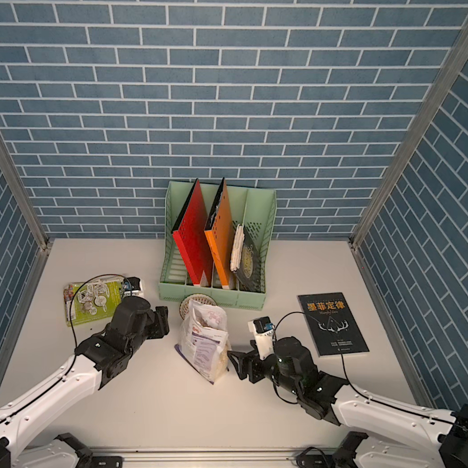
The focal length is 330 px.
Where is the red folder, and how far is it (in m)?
(191, 238), 0.876 m
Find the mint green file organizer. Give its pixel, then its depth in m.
(255, 207), 1.050 m
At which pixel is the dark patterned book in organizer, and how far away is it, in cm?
(251, 273), 101.6 cm
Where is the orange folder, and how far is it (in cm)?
(221, 238), 93.5 cm
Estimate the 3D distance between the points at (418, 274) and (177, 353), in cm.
73.0
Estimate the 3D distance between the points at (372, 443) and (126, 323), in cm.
52.9
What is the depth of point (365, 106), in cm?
89.4
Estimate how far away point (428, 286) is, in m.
0.906
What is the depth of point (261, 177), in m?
1.058
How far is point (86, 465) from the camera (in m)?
0.664
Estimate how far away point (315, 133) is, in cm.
94.9
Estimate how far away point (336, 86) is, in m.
0.851
